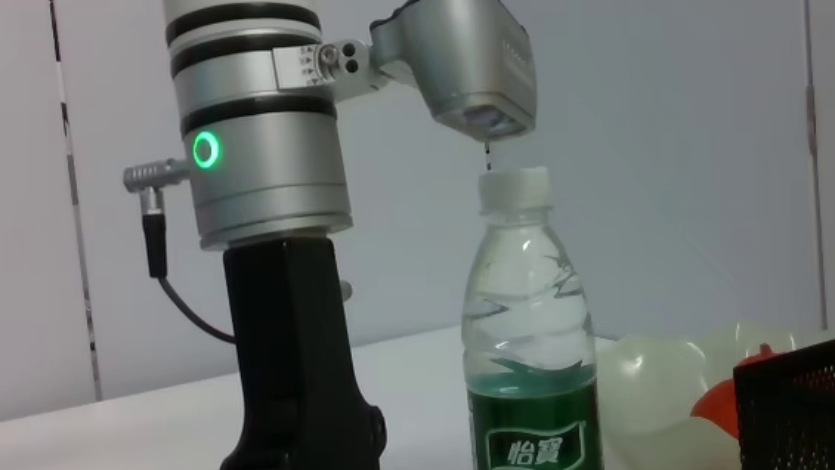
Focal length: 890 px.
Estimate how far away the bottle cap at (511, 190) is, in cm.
39.9
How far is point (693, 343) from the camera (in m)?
0.590
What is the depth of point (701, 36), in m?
0.704
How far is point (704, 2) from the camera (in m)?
0.699
